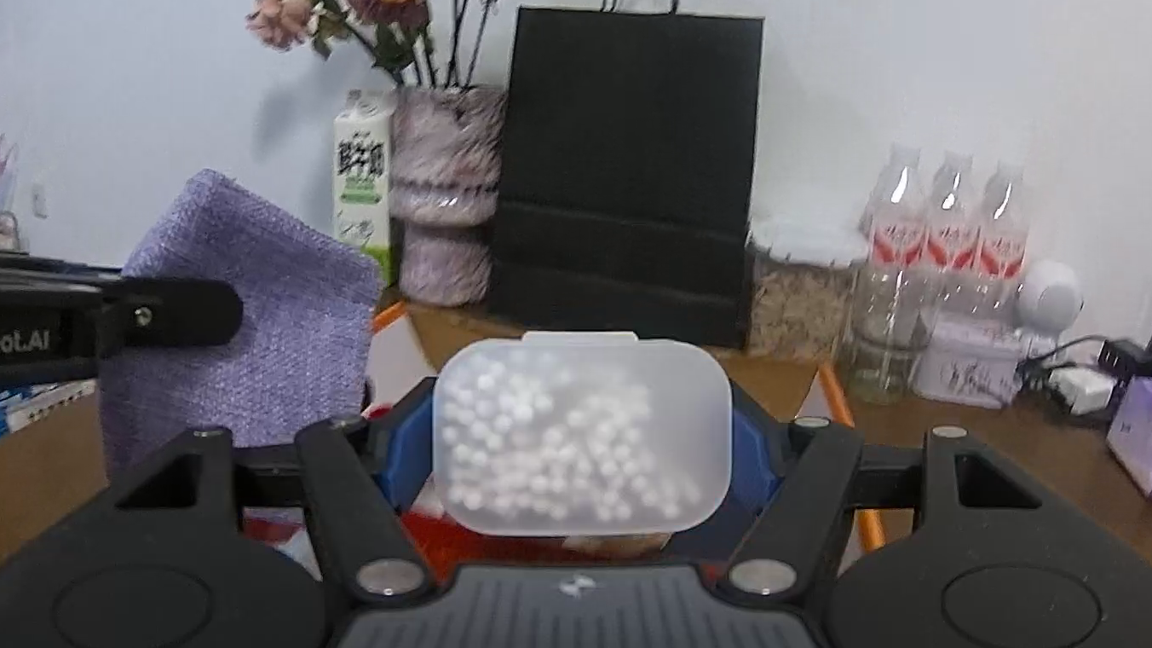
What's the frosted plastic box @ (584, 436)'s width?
approximately 56 mm
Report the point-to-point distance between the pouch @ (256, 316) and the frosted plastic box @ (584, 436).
approximately 120 mm
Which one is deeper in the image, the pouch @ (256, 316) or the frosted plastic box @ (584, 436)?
the pouch
